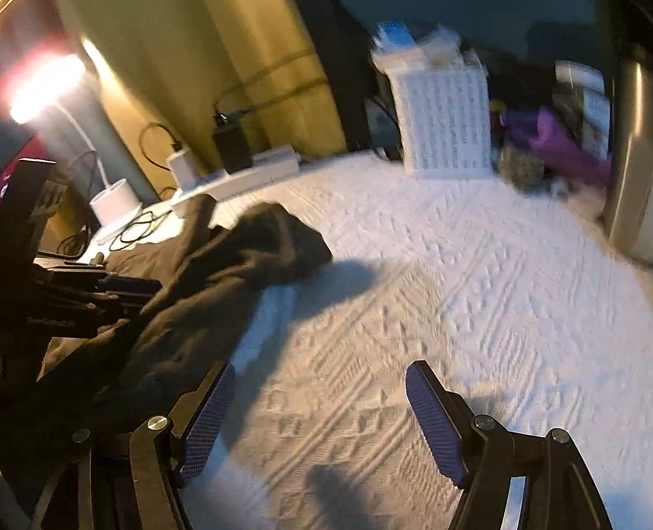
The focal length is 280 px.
### Camera-to-spot at pixel (193, 69) range? Use cm. Just the number.
28.9

### Is the separation between the spot at pixel (297, 166) and the camera under 65 centimetres?
Yes

### Is distance camera to the spot at pixel (403, 433) smaller than 20 centimetres?
Yes

### Which has the larger distance to the camera, the spot at pixel (109, 463) or the spot at pixel (460, 132)?
spot at pixel (460, 132)

### From where this photo was taken, how far away is the spot at pixel (488, 396)? Use cm. Just the number.
11.0

